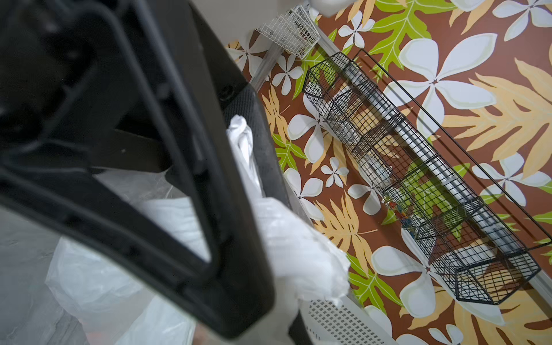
Query: Which has the lower depth value, the surface at (479, 185) or the surface at (278, 100)?
Result: the surface at (479, 185)
Query: Which has the lower depth value, the surface at (364, 187) or the surface at (434, 135)?
Result: the surface at (434, 135)
Query: Which has the lower depth value, the surface at (452, 86) or the surface at (382, 87)?
Result: the surface at (452, 86)
